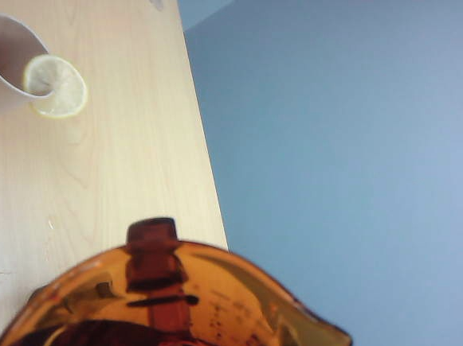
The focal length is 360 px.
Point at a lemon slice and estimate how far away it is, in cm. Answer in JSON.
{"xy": [49, 73], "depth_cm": 32.3}
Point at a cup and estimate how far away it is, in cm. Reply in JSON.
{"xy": [3, 48], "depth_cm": 32.9}
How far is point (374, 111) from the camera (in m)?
1.527
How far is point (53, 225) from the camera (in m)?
0.389
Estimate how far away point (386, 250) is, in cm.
135.9
